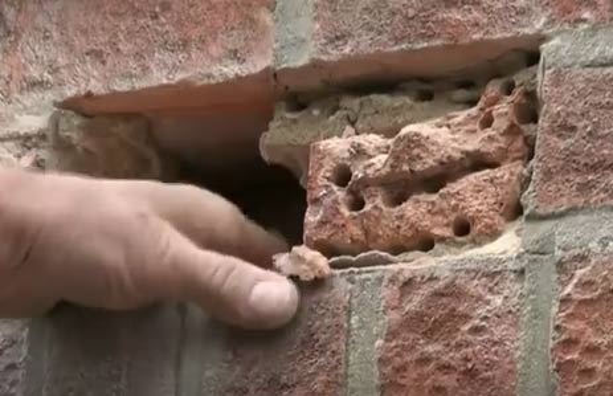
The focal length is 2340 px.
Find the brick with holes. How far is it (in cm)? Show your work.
Pixel: (424, 179)
Opposite edges: (305, 224), (532, 137)
Size in the image = √((532 - 305)² + (224 - 137)²) = 243 px
Real size ≈ 11.2 cm
Distance = focal length · real size / size in the image = 2340 · 11.2 / 243 = 107.9 cm
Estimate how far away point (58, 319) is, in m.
1.12
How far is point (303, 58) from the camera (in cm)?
111.3
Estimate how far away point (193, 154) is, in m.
1.20
